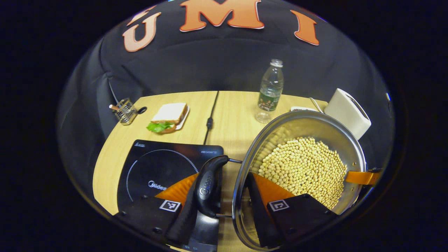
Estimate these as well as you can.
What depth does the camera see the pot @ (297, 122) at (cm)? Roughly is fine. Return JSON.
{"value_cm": 17}

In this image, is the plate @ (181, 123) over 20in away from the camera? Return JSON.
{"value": false}

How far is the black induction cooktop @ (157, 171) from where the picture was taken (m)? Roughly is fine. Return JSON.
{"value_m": 0.19}

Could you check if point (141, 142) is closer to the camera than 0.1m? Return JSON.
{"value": false}

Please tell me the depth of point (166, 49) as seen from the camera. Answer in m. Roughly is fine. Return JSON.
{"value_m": 0.36}

